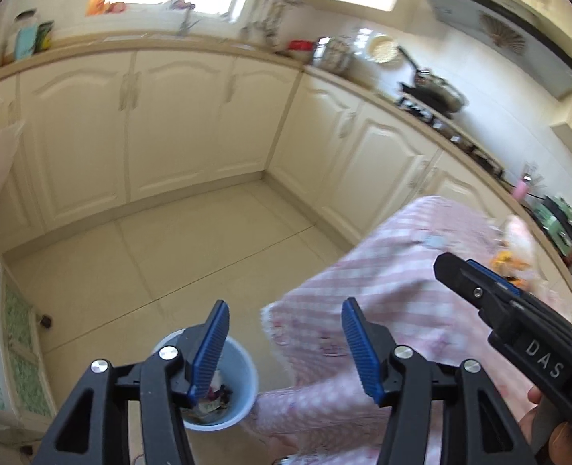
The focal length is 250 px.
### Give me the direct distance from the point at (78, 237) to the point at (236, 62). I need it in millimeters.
1018

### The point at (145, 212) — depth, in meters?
1.055

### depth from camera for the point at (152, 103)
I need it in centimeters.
73.6

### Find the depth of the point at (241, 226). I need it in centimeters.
122.0

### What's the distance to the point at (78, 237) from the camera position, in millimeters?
807

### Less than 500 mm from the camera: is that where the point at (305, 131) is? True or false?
false

